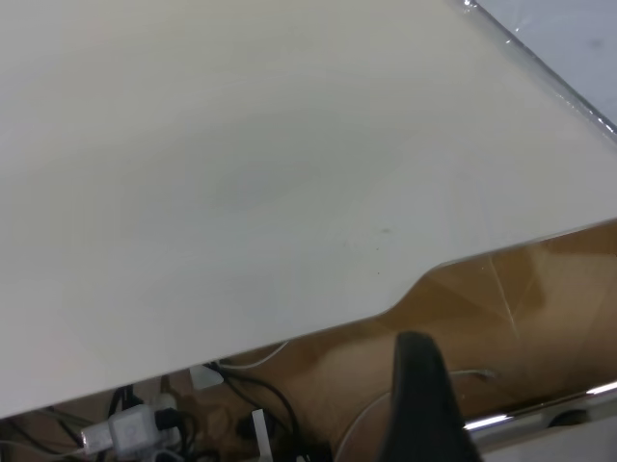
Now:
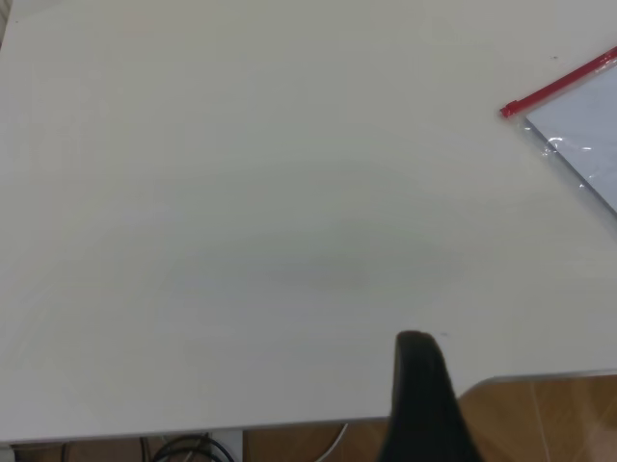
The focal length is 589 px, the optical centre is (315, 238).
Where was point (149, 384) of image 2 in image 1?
[93, 340]
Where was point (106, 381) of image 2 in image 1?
[46, 346]
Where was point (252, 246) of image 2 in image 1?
[170, 172]
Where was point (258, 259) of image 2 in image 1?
[181, 185]
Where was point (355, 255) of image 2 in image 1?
[285, 162]
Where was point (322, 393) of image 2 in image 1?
[276, 314]
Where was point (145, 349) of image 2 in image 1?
[79, 306]
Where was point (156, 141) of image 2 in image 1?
[33, 67]
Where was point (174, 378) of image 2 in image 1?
[119, 329]
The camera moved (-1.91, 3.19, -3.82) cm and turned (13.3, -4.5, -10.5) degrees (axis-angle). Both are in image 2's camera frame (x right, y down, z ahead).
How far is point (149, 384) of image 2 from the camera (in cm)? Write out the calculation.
In image 1: (93, 340)
Lens distortion: small
Without the rotation = (93, 340) rotated by (-13.3, 4.5, 10.5) degrees = (105, 443)
Disparity in y = 443 - 384 = 59 px
Pixels from centre = 443 - 238 = 205 px
Depth = (focal length * move down - pixels from centre * move ahead) / disparity = (589 * 3.19 - 205 * (-3.82)) / 59 = (1878.91 - (-783.1)) / 59 = 2662.01 / 59 = 45.1 cm
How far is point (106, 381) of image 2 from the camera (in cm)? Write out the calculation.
In image 1: (46, 346)
Lens distortion: small
Without the rotation = (46, 346) rotated by (-13.3, 4.5, 10.5) degrees = (57, 439)
Disparity in y = 439 - 381 = 58 px
Pixels from centre = 439 - 238 = 201 px
Depth = (focal length * move down - pixels from centre * move ahead) / disparity = (589 * 3.19 - 201 * (-3.82)) / 58 = (1878.91 - (-767.82)) / 58 = 2646.73 / 58 = 45.6 cm
